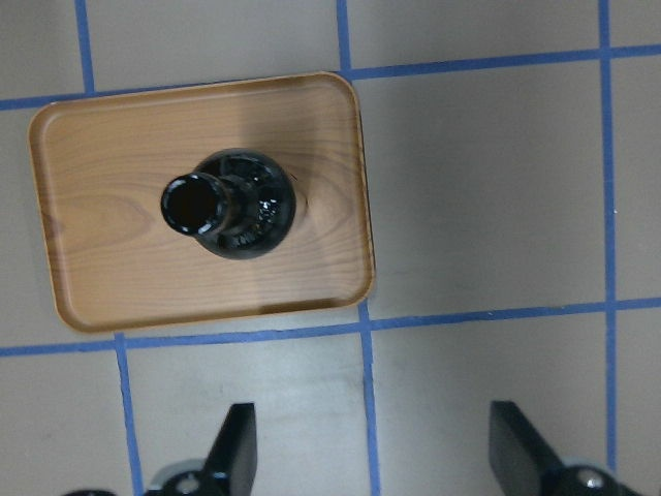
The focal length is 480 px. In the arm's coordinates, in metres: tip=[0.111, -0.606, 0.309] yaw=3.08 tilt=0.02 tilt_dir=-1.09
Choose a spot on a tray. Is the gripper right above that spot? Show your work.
Tray: at (310, 134)
Going straight down, the gripper lands at: (350, 281)
Gap right in the image ~ -0.037 m
Gap up in the image ~ 0.140 m
Image right, in the arm's axes = (cos(yaw), sin(yaw)) = (cos(3.08), sin(3.08)) = (-0.998, 0.062)
Image up, in the arm's axes = (-sin(yaw), cos(yaw)) = (-0.062, -0.998)
Move = gap right * image right + gap up * image up = -0.037 * (-0.998, 0.062) + 0.140 * (-0.062, -0.998) = (0.028, -0.142) m
Target = tip + move = (0.111, -0.606) + (0.028, -0.142) = (0.139, -0.748) m
Distance to move = sqrt(0.028**2 + (-0.142)**2) = 0.145 m
Lined up (within 0.02 m)? 0.145 >= 0.02, so no
